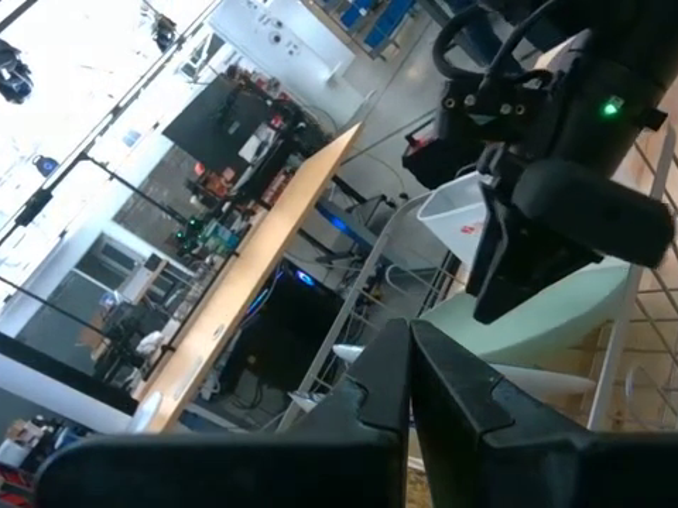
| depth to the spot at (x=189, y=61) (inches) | 172.9 |
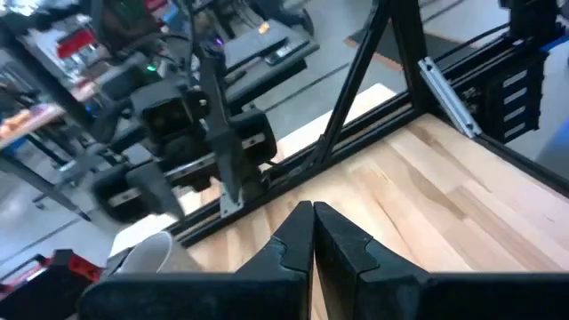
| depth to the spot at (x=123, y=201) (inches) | 11.2 |
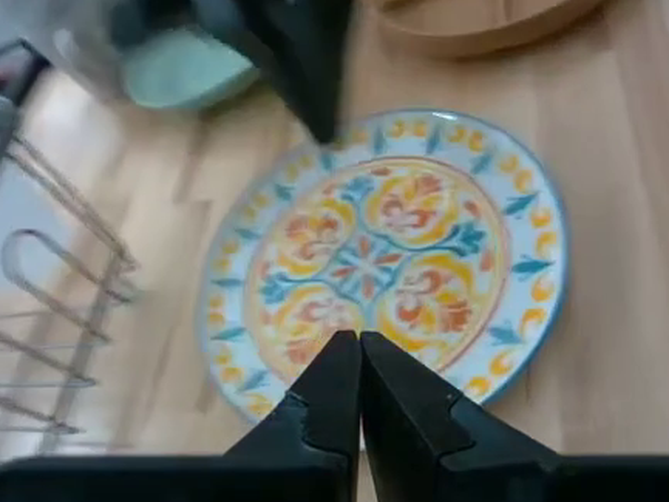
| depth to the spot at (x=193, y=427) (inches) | 10.6 |
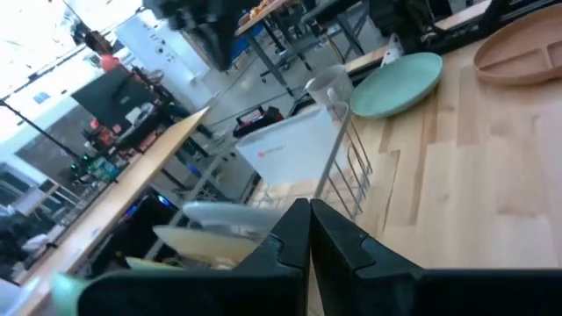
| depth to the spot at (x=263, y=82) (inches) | 176.0 |
